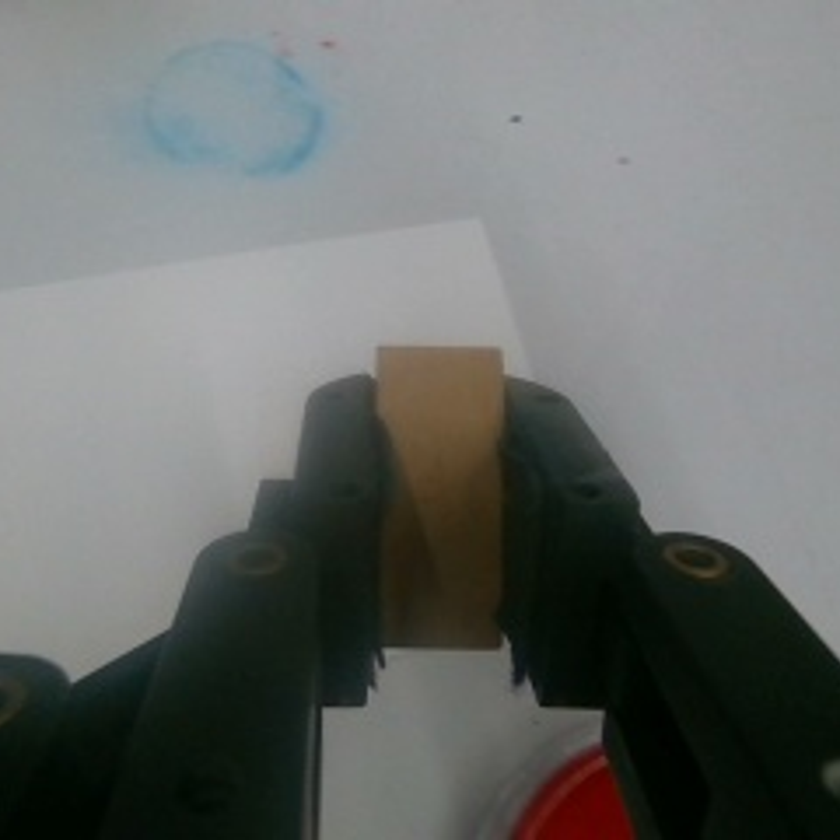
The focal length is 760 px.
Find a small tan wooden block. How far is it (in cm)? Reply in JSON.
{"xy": [439, 383], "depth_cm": 9.6}
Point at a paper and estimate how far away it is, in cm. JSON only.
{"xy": [117, 386], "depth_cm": 18.0}
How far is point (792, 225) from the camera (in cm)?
22.1
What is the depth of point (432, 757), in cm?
16.3
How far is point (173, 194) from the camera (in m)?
0.199
